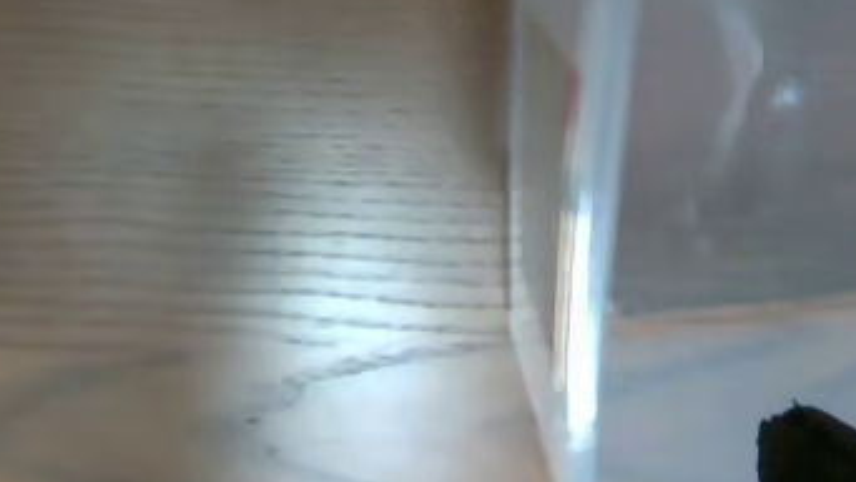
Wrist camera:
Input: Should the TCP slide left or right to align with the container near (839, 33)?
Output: right
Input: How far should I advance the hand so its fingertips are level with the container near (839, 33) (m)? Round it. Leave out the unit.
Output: 0.17
